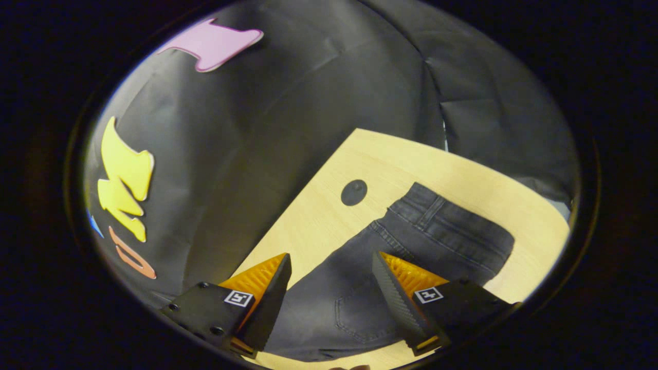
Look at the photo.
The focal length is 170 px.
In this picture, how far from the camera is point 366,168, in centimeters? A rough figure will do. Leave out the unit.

31

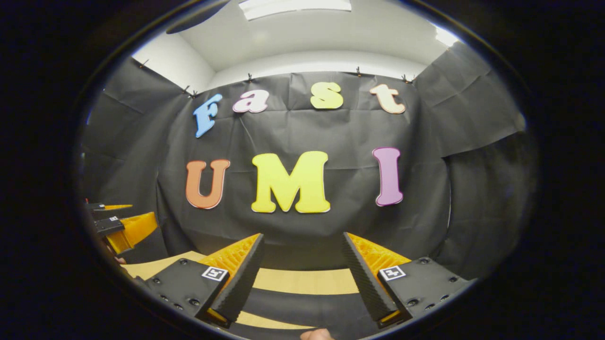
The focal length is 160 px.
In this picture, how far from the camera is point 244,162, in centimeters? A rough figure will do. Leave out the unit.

78

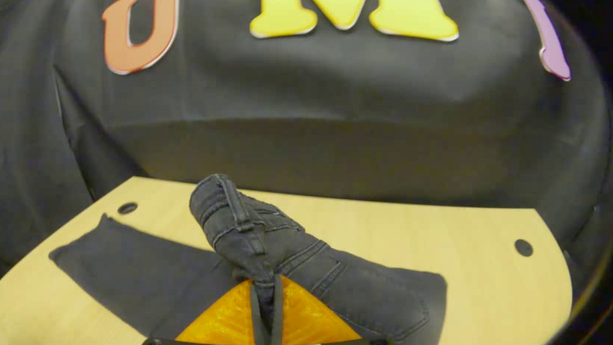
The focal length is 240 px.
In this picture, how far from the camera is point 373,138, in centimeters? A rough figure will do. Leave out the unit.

52

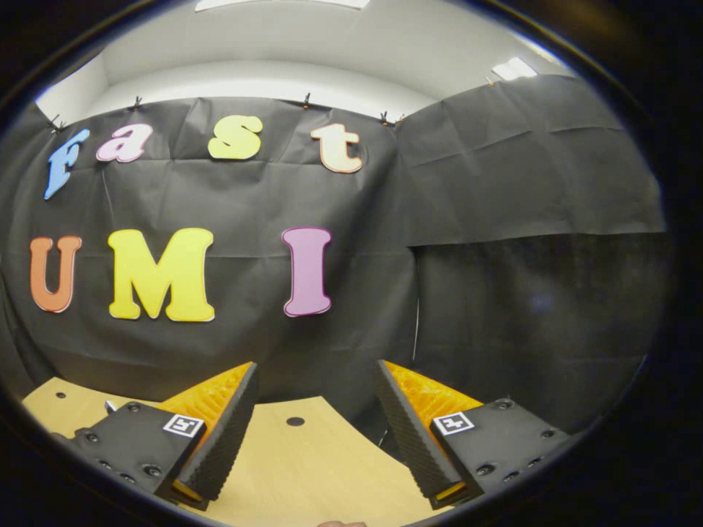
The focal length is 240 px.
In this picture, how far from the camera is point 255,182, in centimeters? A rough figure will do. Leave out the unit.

81

